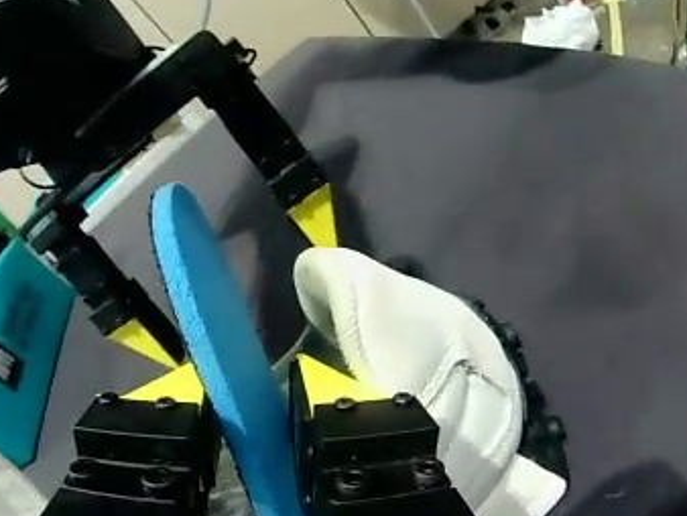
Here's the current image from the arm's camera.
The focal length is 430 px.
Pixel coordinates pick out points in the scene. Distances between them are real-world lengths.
Question: How far is point 547,399 located from point 289,82? No need to be exact.
Answer: ~66 centimeters.

Question: Work out which of point 23,7 and point 129,135 is closer to the camera.
Answer: Point 23,7.

Question: What's the camera depth reading for point 574,413? No need to be exact.
Answer: ~15 centimeters.

